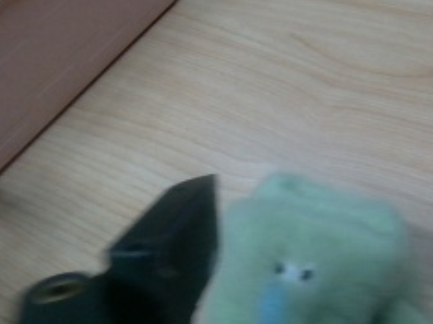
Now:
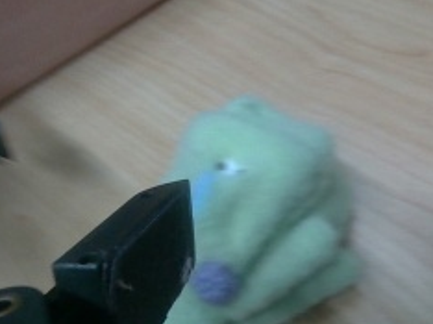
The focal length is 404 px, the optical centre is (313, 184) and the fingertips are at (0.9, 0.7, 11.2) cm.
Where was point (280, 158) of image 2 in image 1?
[355, 254]
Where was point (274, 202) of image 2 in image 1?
[359, 308]
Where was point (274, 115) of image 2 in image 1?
[317, 190]
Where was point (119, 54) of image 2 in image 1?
[89, 123]
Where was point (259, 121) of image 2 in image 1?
[307, 203]
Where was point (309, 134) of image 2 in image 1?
[377, 216]
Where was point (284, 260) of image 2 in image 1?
out of view
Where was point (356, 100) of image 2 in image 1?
[377, 139]
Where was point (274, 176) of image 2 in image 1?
[354, 278]
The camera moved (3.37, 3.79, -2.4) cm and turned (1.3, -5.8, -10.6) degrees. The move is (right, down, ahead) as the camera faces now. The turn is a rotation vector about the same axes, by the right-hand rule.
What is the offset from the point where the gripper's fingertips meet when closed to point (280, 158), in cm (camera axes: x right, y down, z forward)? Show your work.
In image 1: (355, 254)
Lens distortion: small
With the camera's turn undone = (355, 254) rotated by (-1.3, 5.8, 10.6) degrees = (382, 275)
Shift in y = 275 − 158 = 117 px
Pixels from centre = 275 − 184 = 91 px
Depth = (focal length × move down − pixels from centre × move ahead) ÷ shift = (404 × 3.79 − 91 × (-2.4)) ÷ 117 = (1531.16 − (-218.4)) ÷ 117 = 1749.56 ÷ 117 = 15.0 cm
Right of the camera = (x − centre x) × depth ÷ focal length = (280 − 313) × 15.0 ÷ 404 = -1.2 cm
Down from the camera = (y − centre y) × depth ÷ focal length = (158 − 184) × 15.0 ÷ 404 = -1.0 cm
From the fingertips = (right, down, depth) − fingertips = (-1.2, -1.0, 15.0) − (0.9, 0.7, 11.2) = (-2.1, -1.7, 3.8) cm
Between the fingers? no
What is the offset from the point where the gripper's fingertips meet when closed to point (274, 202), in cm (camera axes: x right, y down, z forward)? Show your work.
In image 1: (359, 308)
Lens distortion: small
With the camera's turn undone = (359, 308) rotated by (-1.3, 5.8, 10.6) degrees = (376, 330)
Shift in y = 330 − 202 = 128 px
Pixels from centre = 330 − 184 = 146 px
Depth = (focal length × move down − pixels from centre × move ahead) ÷ shift = (404 × 3.79 − 146 × (-2.4)) ÷ 128 = (1531.16 − (-350.4)) ÷ 128 = 1881.56 ÷ 128 = 14.7 cm
Right of the camera = (x − centre x) × depth ÷ focal length = (274 − 313) × 14.7 ÷ 404 = -1.4 cm
Down from the camera = (y − centre y) × depth ÷ focal length = (202 − 184) × 14.7 ÷ 404 = 0.7 cm
From the fingertips = (right, down, depth) − fingertips = (-1.4, 0.7, 14.7) − (0.9, 0.7, 11.2) = (-2.3, 0.0, 3.5) cm
Between the fingers? no
